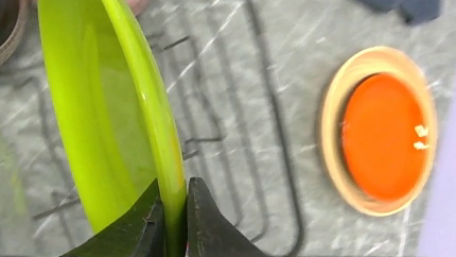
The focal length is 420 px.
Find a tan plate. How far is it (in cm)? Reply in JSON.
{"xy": [378, 60], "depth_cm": 49.8}
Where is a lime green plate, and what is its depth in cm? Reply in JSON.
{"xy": [108, 93], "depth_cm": 21.0}
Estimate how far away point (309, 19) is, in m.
0.477
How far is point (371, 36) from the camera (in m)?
0.527
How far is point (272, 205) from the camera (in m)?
0.448
